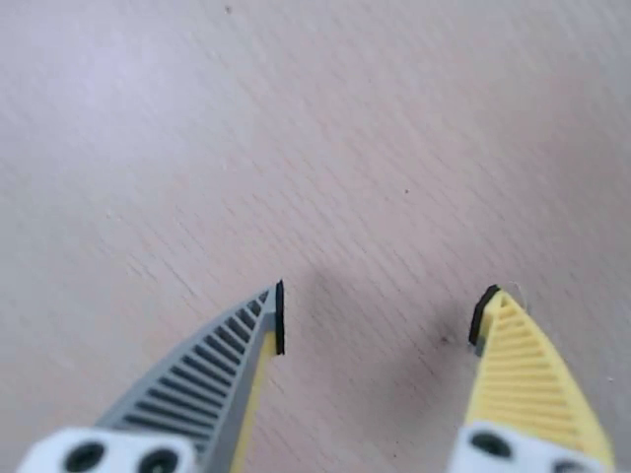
How far are the surface at (x=241, y=216) and the surface at (x=217, y=83) from each other?
0.037m
What's the distance to the surface at (x=454, y=330) from the camera position?
0.139m
Give an estimate of the distance between the surface at (x=454, y=330) and the surface at (x=166, y=322).
0.089m
distance from camera to the surface at (x=241, y=216)?
0.131m
What is the distance between the surface at (x=622, y=100) and the surface at (x=262, y=143), measured point to point?
0.097m
Work out how far the surface at (x=217, y=83) is from the camera's viewpoint.
0.121m
Tell me the distance from the viewpoint to the surface at (x=622, y=100).
0.119m
Distance of the surface at (x=474, y=148) from camera < 0.077m? Reply YES or NO.
NO
